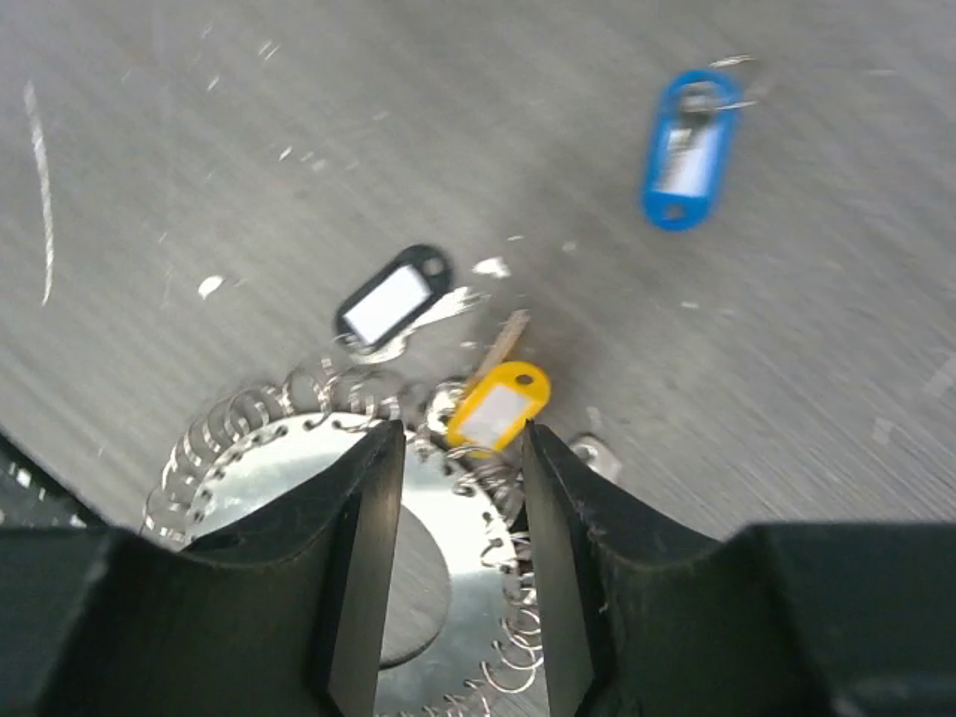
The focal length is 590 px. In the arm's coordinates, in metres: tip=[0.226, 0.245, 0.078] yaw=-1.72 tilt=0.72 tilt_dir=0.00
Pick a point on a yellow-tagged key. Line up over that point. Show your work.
Yellow-tagged key: pixel (510, 396)
Where the gripper would land: (485, 389)
Gap right in the image ≈ 0.008 m
Gap up in the image ≈ -0.002 m
Image right, in the arm's axes = (cos(yaw), sin(yaw)) = (cos(-1.72), sin(-1.72)) = (-0.149, -0.989)
Image up, in the arm's axes = (-sin(yaw), cos(yaw)) = (0.989, -0.149)
Move = gap right · image right + gap up · image up = 0.008 · (-0.149, -0.989) + (-0.002) · (0.989, -0.149) = (-0.003, -0.008) m
Target = tip + move = (0.226, 0.245) + (-0.003, -0.008) = (0.223, 0.237) m
Length of the move = √((-0.003)² + (-0.008)²) = 0.009 m
Lined up to begin with (within 0.02 m)? 0.009 < 0.02, so yes
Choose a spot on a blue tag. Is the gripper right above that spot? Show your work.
Blue tag: pixel (678, 200)
Where the gripper would land: (485, 389)
Gap right in the image ≈ 0.062 m
Gap up in the image ≈ 0.064 m
Image right, in the arm's axes = (cos(yaw), sin(yaw)) = (cos(-1.72), sin(-1.72)) = (-0.149, -0.989)
Image up, in the arm's axes = (-sin(yaw), cos(yaw)) = (0.989, -0.149)
Move = gap right · image right + gap up · image up = 0.062 · (-0.149, -0.989) + 0.064 · (0.989, -0.149) = (0.054, -0.071) m
Target = tip + move = (0.226, 0.245) + (0.054, -0.071) = (0.280, 0.174) m
Length of the move = √(0.054² + (-0.071)²) = 0.089 m
Lined up (within 0.02 m)? 0.089 ≥ 0.02, so no
